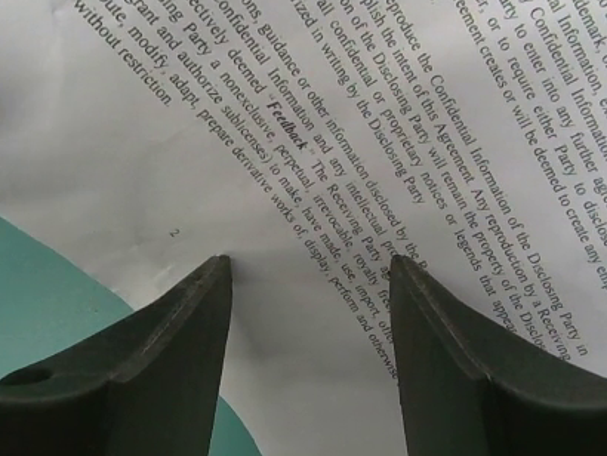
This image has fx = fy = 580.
Query: Which is the more faraway one, pixel [52, 322] or pixel [162, 68]? Use a full sentence.
Result: Comparing pixel [162, 68] and pixel [52, 322], the more distant object is pixel [52, 322].
Query: So how far away from us is pixel [327, 290] in this picture? Use a full sentence.
Result: From the look of it, pixel [327, 290] is 15.5 centimeters from the camera.
Query: What's the range from the camera to pixel [290, 151]? Tell me briefly.
Result: Looking through the camera, pixel [290, 151] is about 14.4 centimeters away.
Query: Quick one: depth of pixel [572, 282]? Use a full sentence.
Result: The distance from the camera to pixel [572, 282] comes out to 13.9 centimeters.
Query: is pixel [25, 190] nearer to camera compared to pixel [79, 21]
Result: No.
